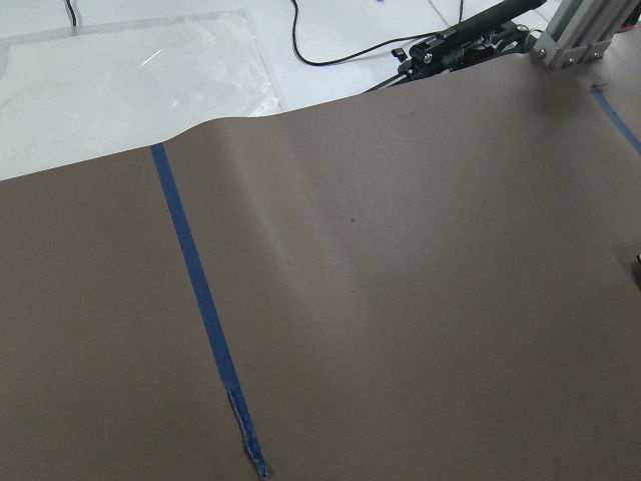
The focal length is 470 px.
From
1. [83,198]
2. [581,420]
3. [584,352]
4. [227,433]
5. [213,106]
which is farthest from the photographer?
[213,106]

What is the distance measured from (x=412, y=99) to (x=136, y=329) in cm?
29.6

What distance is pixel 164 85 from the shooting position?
0.540 m

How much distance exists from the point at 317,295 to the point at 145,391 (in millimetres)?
124

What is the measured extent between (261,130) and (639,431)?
34.4 cm

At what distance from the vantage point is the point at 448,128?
1.329 ft

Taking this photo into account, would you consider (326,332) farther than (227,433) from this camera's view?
Yes

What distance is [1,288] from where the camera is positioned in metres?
0.307

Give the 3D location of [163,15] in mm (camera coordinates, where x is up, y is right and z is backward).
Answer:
(291, -201, -594)

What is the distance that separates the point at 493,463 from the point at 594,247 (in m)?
0.187

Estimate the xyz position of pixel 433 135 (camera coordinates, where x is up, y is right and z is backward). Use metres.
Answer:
(0.092, 0.096, -0.400)

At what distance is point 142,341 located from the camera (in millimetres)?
298

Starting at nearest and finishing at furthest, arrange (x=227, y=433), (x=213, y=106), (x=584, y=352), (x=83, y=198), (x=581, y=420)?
(x=227, y=433), (x=581, y=420), (x=584, y=352), (x=83, y=198), (x=213, y=106)

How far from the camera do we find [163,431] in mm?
275

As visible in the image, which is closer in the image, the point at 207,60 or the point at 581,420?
the point at 581,420

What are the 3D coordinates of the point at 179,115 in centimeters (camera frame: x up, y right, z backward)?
(14.3, -15.8, -52.1)

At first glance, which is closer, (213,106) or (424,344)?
(424,344)

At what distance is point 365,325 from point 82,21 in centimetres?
53.0

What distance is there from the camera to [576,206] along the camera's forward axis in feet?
1.240

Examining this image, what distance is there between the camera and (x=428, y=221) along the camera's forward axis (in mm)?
359

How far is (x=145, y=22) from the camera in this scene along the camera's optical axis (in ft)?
1.918

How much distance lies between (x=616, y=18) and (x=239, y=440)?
0.465m

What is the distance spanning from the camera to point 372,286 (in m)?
0.330
